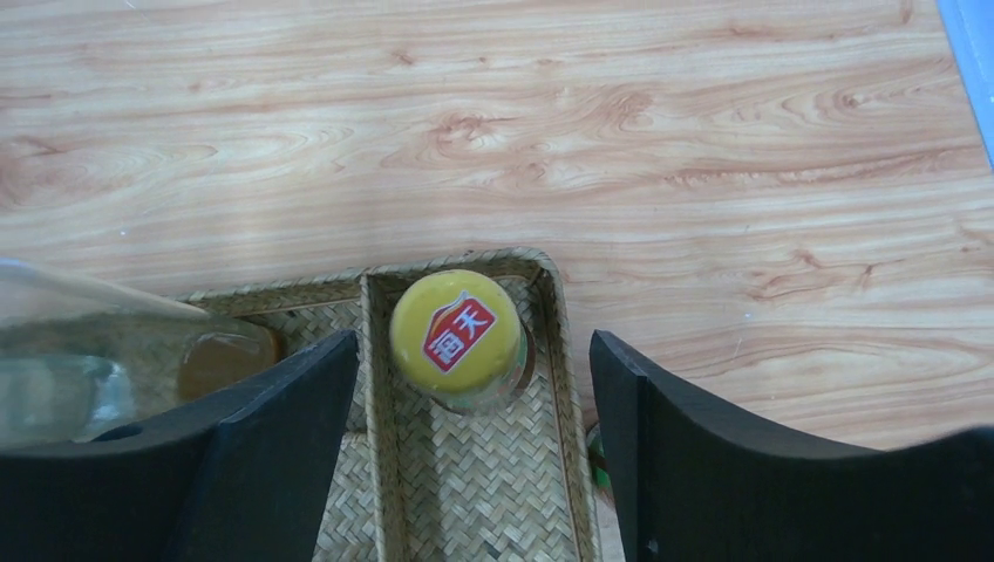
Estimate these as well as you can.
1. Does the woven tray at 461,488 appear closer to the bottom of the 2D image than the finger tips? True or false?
true
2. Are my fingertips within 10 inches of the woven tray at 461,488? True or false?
true
